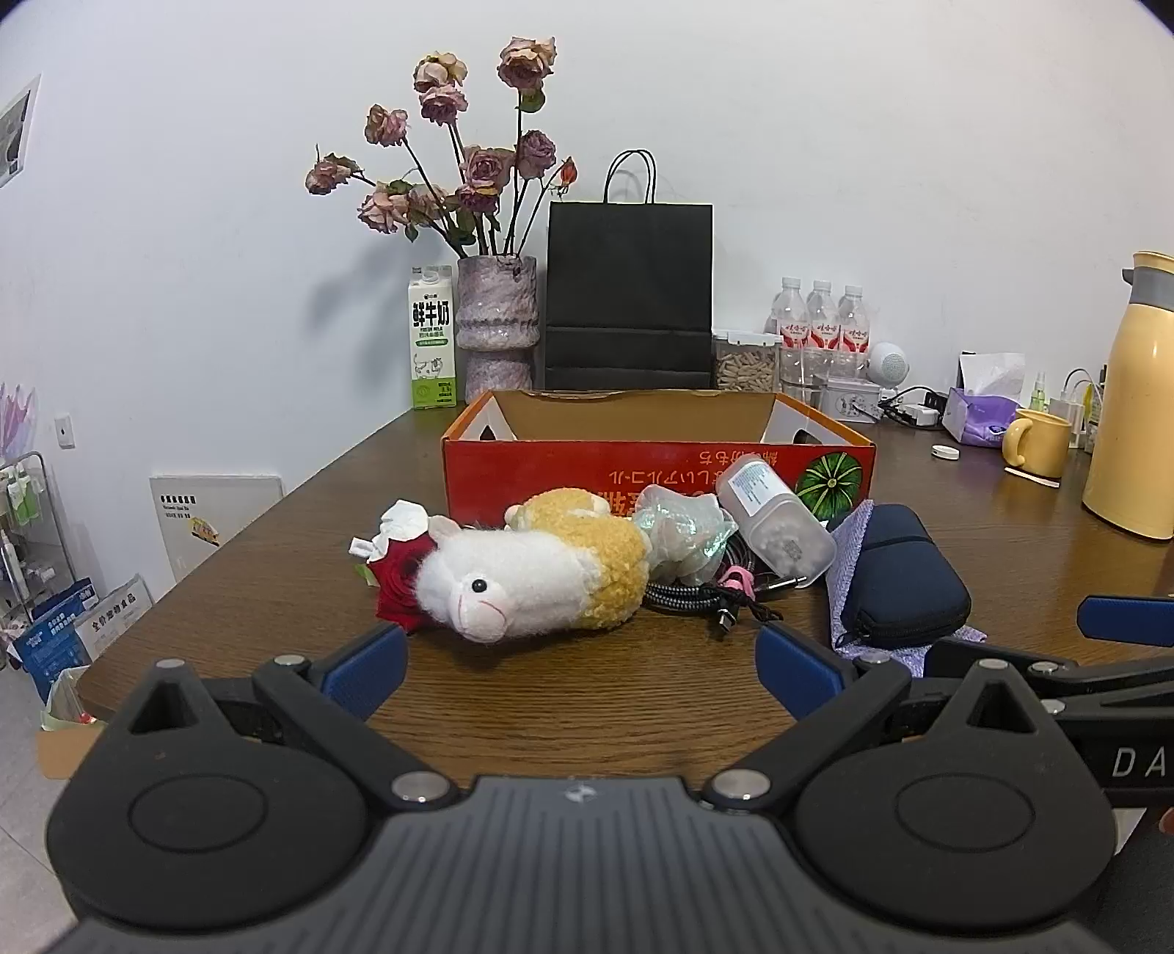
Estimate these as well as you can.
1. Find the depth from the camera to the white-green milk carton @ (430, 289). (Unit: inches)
Around 31.8 inches
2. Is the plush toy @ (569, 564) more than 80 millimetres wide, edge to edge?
Yep
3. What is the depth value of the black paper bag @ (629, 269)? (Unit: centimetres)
Around 77.7 centimetres
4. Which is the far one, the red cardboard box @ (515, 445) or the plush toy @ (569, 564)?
The red cardboard box
